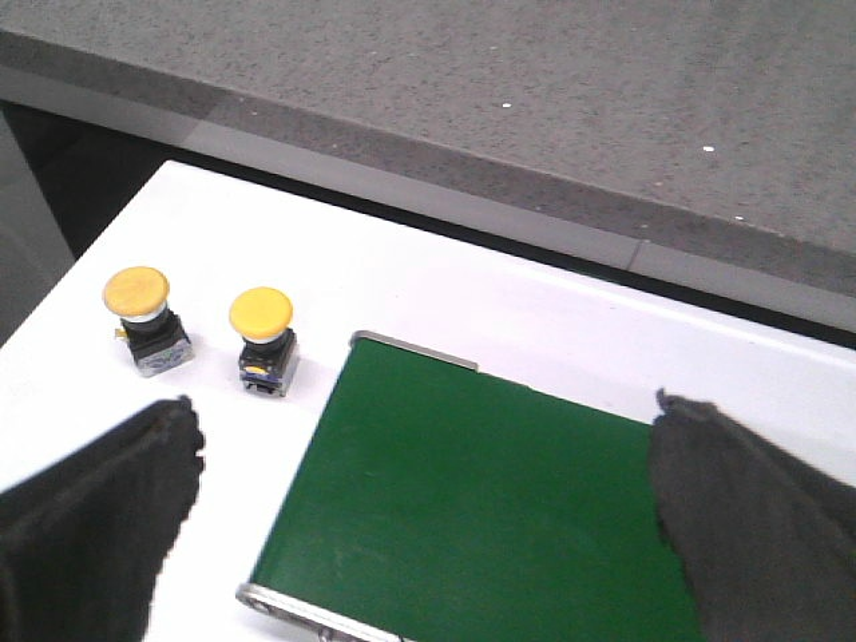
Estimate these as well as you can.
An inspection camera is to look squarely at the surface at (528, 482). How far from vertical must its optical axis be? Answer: 1 deg
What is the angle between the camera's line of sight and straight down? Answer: 38 deg
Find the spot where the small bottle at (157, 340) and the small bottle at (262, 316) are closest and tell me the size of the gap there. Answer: 39 mm
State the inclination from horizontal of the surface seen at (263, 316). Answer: 3 deg
